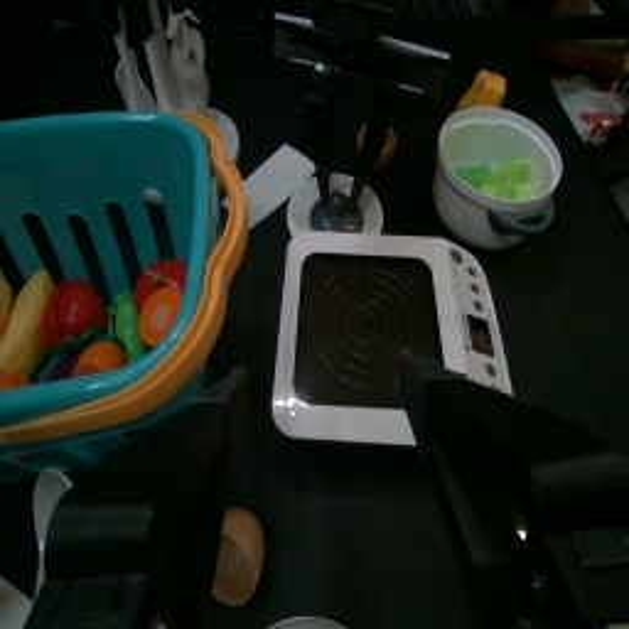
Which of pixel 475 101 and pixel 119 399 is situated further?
pixel 475 101

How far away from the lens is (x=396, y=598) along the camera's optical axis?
0.260m

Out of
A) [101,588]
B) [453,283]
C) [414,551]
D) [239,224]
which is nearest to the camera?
[101,588]

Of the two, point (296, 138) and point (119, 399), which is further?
point (296, 138)

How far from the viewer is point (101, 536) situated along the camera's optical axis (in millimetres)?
69

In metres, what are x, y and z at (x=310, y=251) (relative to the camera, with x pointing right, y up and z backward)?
(-0.004, 0.045, -0.353)

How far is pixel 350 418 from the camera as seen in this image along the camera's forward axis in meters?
0.278

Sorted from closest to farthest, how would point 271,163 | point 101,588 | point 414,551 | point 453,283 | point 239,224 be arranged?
point 101,588 < point 239,224 < point 414,551 < point 453,283 < point 271,163

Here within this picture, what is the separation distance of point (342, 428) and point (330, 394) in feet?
0.075

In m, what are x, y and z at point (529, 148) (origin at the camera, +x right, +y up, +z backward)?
(0.233, 0.138, -0.417)

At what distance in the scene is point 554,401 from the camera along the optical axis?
1.088 ft

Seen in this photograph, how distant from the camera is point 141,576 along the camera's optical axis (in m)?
0.068

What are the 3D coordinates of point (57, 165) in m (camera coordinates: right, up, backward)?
(-0.186, 0.082, -0.275)

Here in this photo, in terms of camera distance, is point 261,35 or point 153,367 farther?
point 261,35

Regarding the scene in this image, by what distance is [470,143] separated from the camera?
44.7 centimetres

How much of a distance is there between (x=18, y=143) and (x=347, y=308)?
0.831ft

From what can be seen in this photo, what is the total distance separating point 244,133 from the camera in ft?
1.674

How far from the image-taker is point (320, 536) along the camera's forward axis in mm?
279

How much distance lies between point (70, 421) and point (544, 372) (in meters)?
0.361

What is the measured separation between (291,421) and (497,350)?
0.171m

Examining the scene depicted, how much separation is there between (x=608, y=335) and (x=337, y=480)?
0.282 meters

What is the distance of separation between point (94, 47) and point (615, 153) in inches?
39.81

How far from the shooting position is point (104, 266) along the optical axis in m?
0.329
